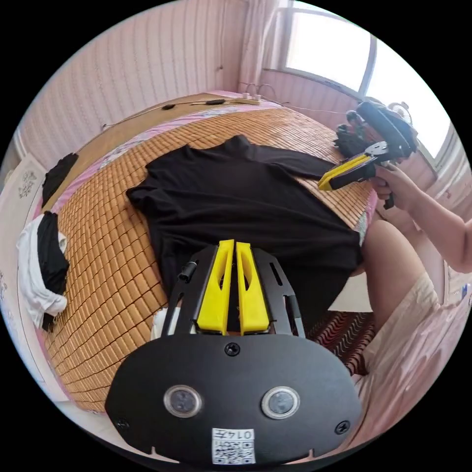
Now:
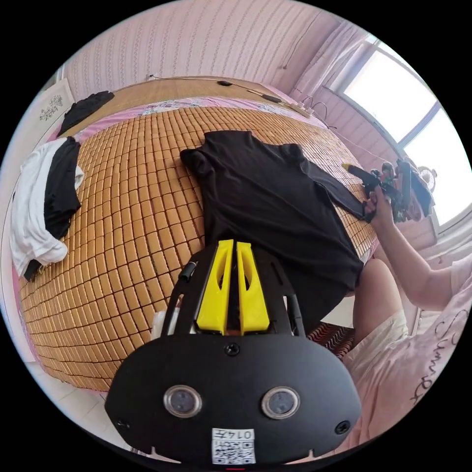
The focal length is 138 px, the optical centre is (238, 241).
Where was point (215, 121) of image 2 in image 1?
[157, 149]
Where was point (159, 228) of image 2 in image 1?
[120, 267]
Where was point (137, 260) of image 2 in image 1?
[111, 297]
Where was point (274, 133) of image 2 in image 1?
[217, 134]
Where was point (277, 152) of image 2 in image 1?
[219, 151]
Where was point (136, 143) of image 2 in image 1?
[97, 197]
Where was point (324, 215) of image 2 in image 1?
[288, 194]
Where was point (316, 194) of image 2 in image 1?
[271, 176]
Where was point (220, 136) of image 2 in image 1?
[160, 162]
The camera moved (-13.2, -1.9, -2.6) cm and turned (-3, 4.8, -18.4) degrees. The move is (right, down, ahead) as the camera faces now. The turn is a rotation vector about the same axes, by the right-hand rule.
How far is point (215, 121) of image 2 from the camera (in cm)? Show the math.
Match in image 1: (157, 149)
Lens distortion: too large to triangulate
Depth by eye ~ 41.6 cm
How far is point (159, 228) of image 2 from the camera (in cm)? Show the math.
Match in image 1: (120, 267)
Lens distortion: too large to triangulate
Depth by eye ~ 24.5 cm
